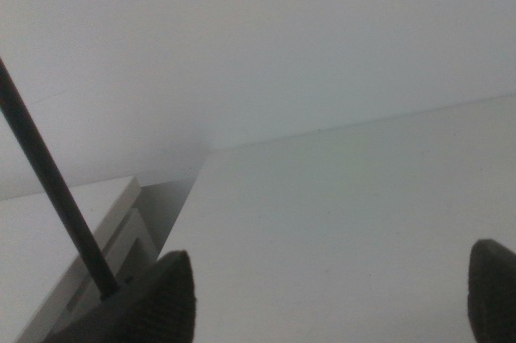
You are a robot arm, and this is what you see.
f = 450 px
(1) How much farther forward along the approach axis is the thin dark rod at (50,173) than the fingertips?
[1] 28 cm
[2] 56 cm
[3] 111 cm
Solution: 1
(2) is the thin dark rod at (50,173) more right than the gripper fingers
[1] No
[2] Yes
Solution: 1
